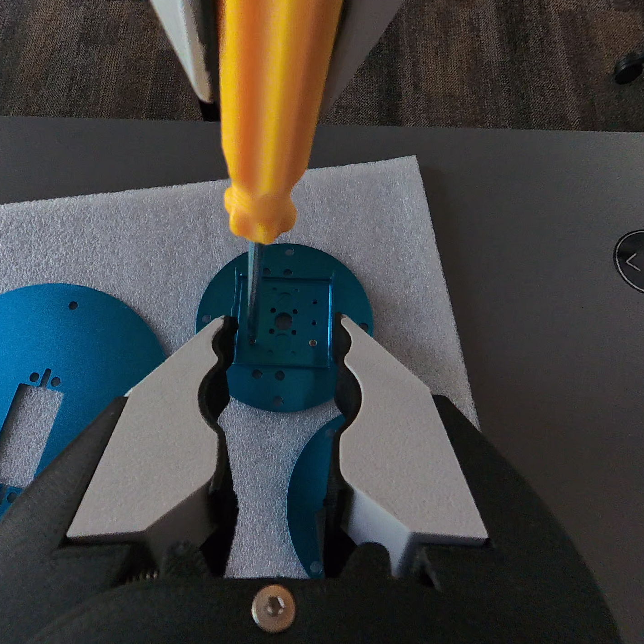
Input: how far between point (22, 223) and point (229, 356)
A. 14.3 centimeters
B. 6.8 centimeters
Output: A
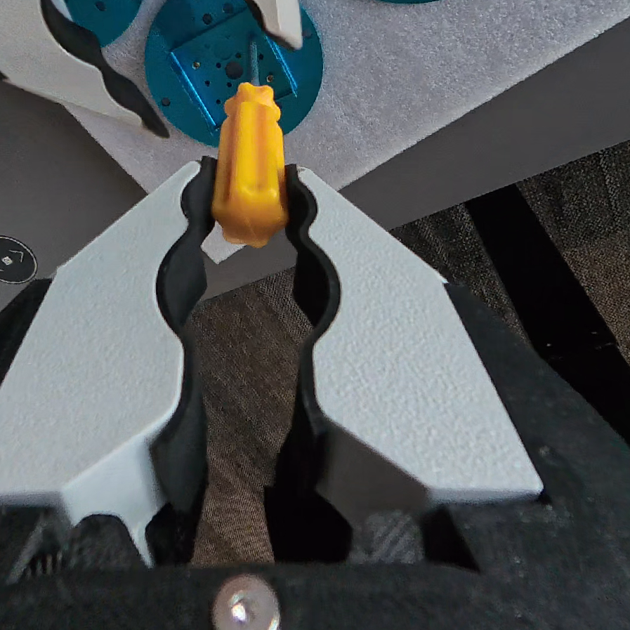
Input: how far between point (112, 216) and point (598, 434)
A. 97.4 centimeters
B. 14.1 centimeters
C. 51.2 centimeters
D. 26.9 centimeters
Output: D
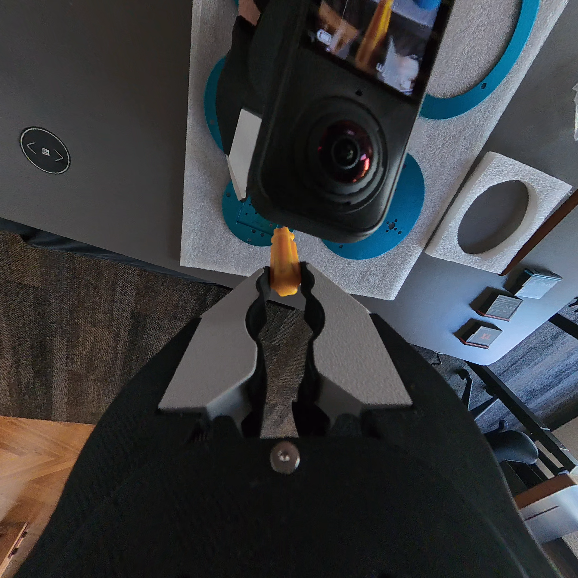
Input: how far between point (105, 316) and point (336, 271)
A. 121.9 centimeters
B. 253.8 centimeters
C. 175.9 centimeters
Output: A
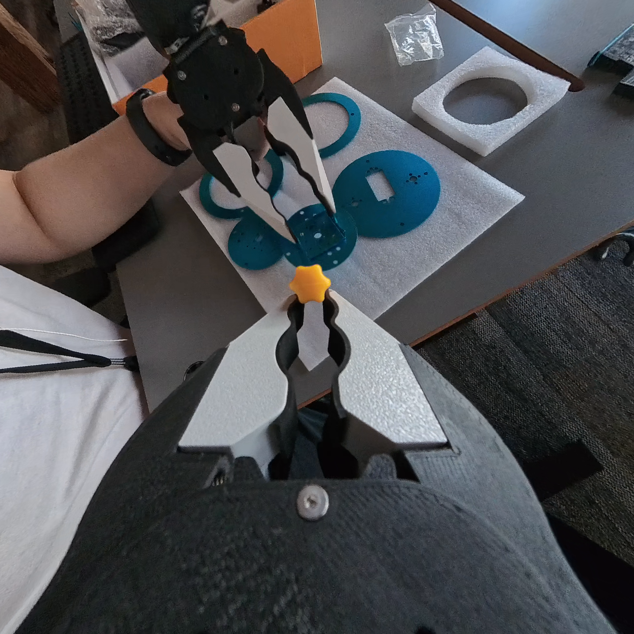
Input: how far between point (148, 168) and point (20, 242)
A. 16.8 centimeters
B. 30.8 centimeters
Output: A
